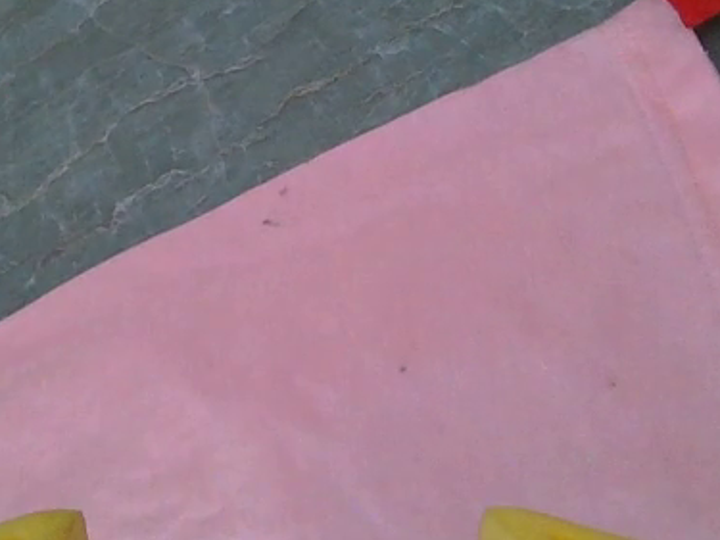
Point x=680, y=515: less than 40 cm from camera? Yes
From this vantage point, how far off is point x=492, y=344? Estimated at 22.9 cm.
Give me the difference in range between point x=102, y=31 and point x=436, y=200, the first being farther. It's 8.4 cm farther away.
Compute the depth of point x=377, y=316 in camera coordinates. Roughly 24.5 cm.
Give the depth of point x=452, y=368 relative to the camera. Somewhere near 23.1 cm.
